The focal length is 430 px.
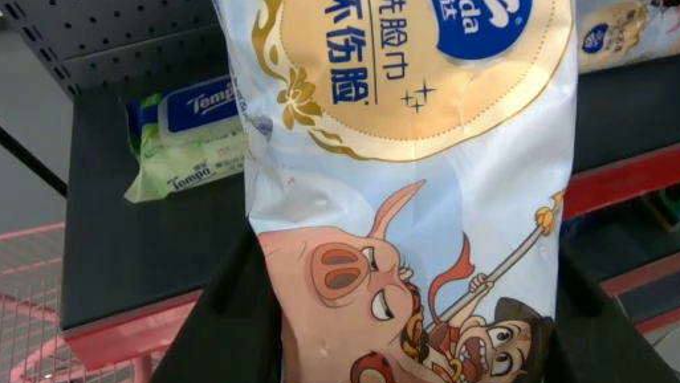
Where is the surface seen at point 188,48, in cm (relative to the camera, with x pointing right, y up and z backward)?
(-17.7, 16.7, -52.2)

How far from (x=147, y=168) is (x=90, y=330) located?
13.8cm

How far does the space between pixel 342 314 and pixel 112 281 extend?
33.9 centimetres

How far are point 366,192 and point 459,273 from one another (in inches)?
1.01

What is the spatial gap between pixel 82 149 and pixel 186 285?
0.22m

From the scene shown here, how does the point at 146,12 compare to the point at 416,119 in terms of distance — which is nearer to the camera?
the point at 416,119

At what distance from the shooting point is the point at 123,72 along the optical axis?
524 mm

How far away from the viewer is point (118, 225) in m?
0.40

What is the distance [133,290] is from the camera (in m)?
0.36

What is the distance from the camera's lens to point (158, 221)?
1.306 feet

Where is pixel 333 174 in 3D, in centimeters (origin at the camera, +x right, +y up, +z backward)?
(-0.1, 0.3, -8.8)

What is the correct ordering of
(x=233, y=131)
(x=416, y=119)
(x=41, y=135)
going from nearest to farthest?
(x=416, y=119)
(x=233, y=131)
(x=41, y=135)

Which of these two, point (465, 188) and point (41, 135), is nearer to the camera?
point (465, 188)

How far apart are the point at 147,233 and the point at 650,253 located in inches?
32.60

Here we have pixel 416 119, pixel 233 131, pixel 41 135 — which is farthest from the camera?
pixel 41 135

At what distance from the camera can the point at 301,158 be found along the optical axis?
8.9 centimetres

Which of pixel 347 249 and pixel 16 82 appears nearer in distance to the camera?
pixel 347 249

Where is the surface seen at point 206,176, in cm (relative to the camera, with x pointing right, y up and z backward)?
(-12.1, 1.3, -40.1)

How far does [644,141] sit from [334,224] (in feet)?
1.44

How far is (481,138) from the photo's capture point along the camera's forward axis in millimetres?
87

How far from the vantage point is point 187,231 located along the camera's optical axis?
0.39 meters

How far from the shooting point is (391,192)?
0.288 ft

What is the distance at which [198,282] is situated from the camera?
1.177 feet
